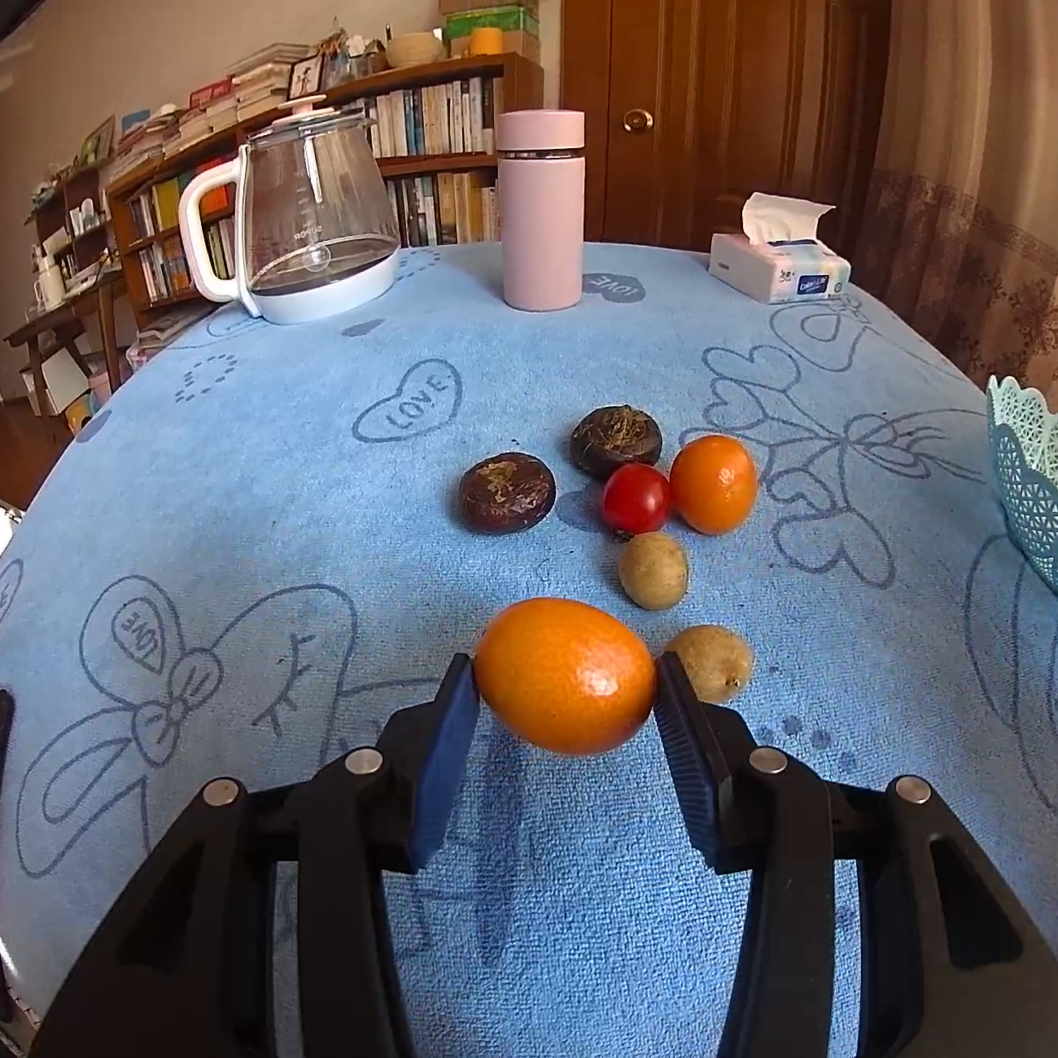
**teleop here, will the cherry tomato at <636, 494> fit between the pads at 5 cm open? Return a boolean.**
True

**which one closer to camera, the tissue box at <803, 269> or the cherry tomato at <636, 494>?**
cherry tomato

